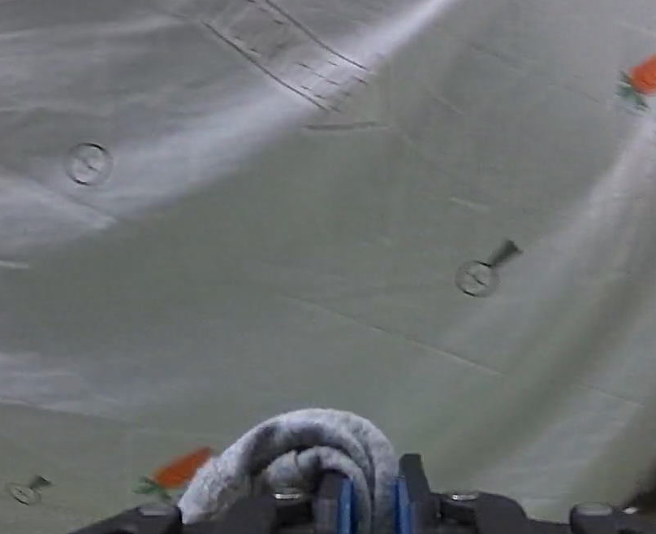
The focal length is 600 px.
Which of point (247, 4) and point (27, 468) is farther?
point (27, 468)

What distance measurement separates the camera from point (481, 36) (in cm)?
39.4

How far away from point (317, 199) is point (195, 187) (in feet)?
0.27

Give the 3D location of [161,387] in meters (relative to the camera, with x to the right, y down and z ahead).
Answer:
(-0.120, 0.085, 0.417)

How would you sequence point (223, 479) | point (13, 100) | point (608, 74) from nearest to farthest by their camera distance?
point (223, 479) → point (13, 100) → point (608, 74)

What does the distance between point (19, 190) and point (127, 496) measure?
249 mm

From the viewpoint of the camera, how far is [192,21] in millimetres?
365

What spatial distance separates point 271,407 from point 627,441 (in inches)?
12.46

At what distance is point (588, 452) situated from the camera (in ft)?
1.54

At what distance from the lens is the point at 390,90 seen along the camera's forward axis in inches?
15.39

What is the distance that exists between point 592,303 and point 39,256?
0.41 metres

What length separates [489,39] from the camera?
39.5 centimetres

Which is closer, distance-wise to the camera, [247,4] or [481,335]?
[247,4]

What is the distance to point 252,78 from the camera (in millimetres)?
379

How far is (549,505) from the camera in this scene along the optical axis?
474mm

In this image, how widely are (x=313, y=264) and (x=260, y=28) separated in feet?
0.54

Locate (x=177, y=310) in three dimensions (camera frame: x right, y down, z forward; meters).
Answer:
(-0.104, 0.028, 0.406)

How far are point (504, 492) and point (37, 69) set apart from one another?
1.610 ft

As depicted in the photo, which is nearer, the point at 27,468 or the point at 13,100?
the point at 13,100

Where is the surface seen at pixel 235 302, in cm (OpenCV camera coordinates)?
(-6.3, 2.4, 41.1)

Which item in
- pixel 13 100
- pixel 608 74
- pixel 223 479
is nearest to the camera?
pixel 223 479

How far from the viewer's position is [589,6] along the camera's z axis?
40.2 centimetres

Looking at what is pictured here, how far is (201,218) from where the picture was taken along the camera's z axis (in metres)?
0.39
